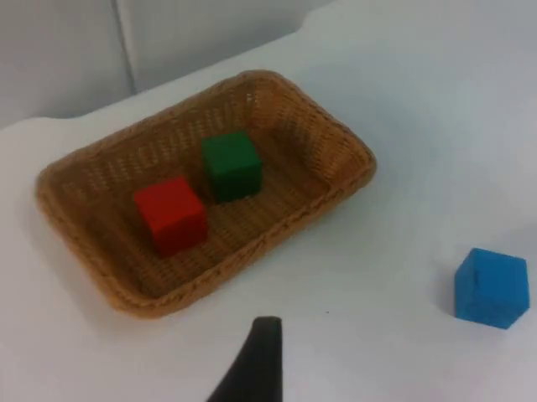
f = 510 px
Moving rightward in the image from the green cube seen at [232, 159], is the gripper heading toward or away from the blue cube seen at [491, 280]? toward
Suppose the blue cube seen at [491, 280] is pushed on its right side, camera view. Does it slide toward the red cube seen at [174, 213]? yes
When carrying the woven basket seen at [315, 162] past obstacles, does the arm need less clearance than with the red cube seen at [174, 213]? no
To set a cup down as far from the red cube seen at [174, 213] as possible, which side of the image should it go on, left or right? right
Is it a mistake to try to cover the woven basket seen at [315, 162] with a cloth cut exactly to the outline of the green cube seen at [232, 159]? yes
